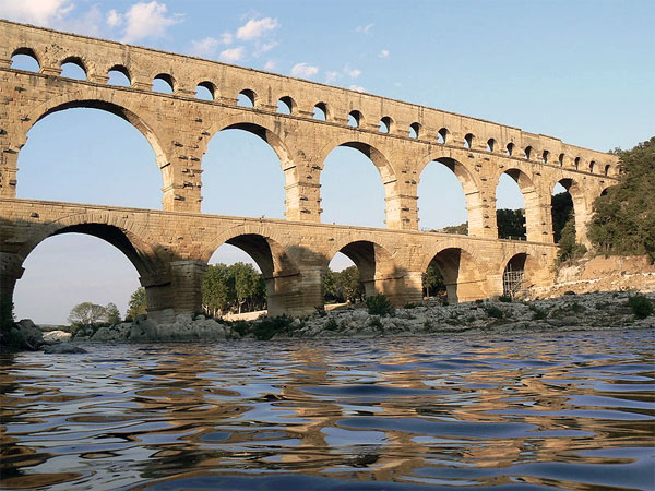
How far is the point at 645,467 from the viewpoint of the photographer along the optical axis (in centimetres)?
186

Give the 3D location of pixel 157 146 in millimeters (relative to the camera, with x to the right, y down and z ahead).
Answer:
(-6505, -3786, 23391)

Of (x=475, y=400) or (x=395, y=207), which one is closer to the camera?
(x=475, y=400)

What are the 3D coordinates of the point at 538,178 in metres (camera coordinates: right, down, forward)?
(12.39, -3.94, 35.81)

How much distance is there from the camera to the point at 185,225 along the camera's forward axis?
22.5 metres

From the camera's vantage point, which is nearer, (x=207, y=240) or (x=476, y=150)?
(x=207, y=240)

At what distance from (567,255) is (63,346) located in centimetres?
3064

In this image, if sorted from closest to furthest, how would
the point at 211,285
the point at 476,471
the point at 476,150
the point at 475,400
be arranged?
the point at 476,471, the point at 475,400, the point at 476,150, the point at 211,285

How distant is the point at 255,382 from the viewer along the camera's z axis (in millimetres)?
5000

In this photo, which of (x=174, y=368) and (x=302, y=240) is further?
(x=302, y=240)

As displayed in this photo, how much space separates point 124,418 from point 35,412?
2.12ft

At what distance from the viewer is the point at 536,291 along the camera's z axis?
33281mm

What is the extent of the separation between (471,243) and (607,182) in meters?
15.7

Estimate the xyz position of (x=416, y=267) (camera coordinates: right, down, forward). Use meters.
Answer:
(4.13, 1.04, 28.33)

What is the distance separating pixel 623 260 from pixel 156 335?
2448 centimetres

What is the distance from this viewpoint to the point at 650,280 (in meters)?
28.5

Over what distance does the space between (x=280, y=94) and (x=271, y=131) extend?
183cm

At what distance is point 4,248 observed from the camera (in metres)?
19.1

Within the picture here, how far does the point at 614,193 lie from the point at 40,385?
120 feet

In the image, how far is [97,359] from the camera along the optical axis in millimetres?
8867

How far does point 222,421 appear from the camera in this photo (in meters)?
2.99

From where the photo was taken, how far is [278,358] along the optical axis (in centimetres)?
850

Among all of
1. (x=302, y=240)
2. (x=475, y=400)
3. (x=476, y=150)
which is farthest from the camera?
(x=476, y=150)
